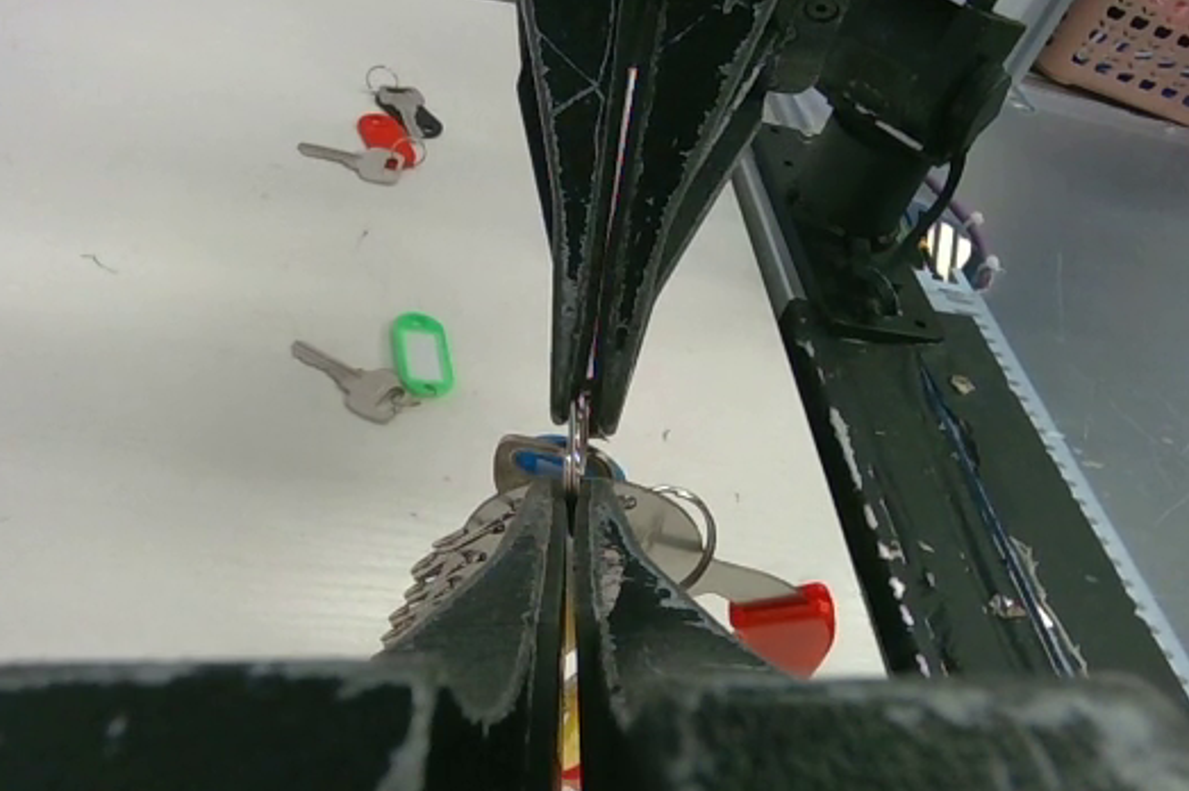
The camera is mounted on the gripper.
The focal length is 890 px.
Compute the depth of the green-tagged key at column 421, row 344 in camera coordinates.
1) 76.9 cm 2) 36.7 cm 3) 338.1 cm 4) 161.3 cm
2)
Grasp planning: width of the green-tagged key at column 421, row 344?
2.3 cm.
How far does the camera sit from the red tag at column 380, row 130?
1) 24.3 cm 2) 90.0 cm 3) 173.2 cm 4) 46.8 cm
4)
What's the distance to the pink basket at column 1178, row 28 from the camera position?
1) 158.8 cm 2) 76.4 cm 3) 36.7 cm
2)
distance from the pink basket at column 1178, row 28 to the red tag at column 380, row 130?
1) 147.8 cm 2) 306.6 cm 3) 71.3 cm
3)
